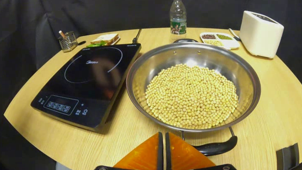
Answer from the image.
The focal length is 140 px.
The distance from the camera to the steel pot seen at (248, 76) is 219 millimetres.
The point at (75, 69) appears at a camera distance of 327 millimetres.
The real-world distance between the sandwich plate seen at (105, 39) and the steel pot seen at (248, 76) is approximately 540 millimetres.
